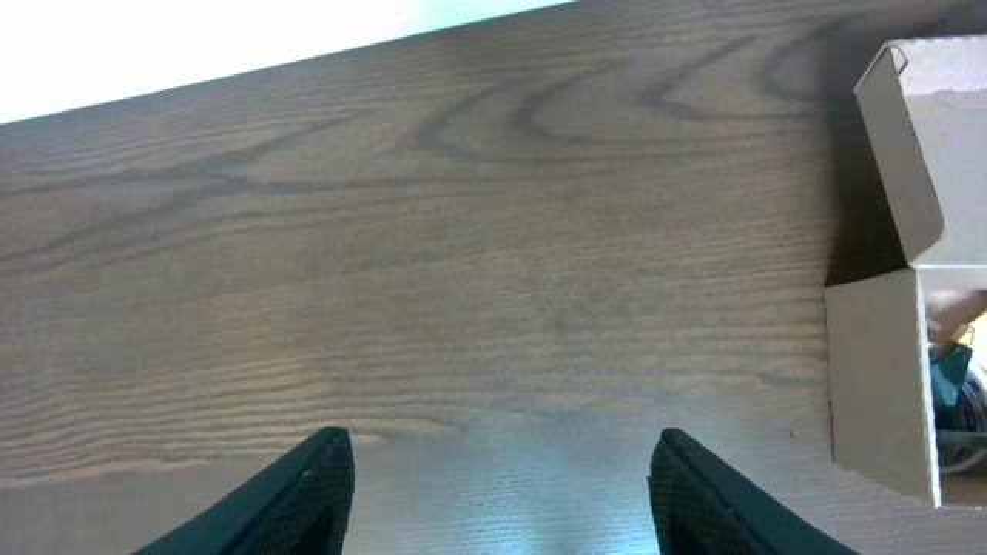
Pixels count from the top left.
> how far to strafe and how far to raise or lower to aim at the box at pixel <922, 84>
Right: 27.8 cm / up: 4.4 cm.
> how far forward along the gripper's pointing direction is the box at pixel <922, 84> relative to the finger tips
~27.6 cm.
